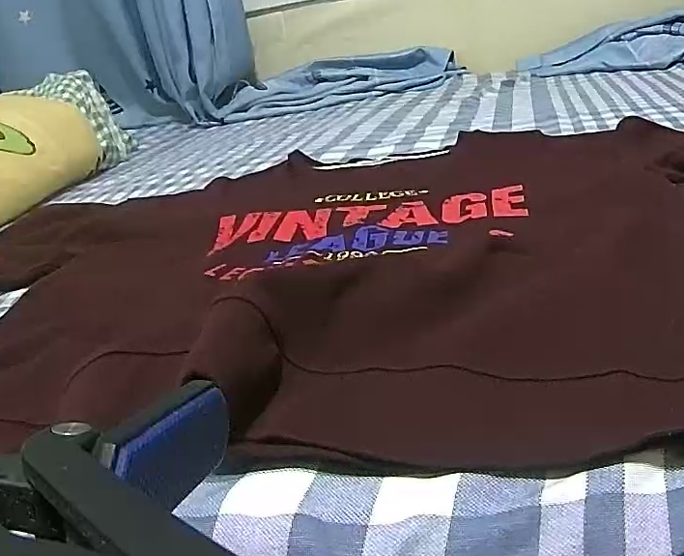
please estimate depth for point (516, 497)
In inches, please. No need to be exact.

10 inches

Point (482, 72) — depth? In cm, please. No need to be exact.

164 centimeters

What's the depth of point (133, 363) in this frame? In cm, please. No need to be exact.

42 centimeters

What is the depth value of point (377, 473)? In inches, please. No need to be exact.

12 inches

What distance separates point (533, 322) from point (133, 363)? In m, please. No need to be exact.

0.23 meters

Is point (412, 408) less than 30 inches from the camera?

Yes

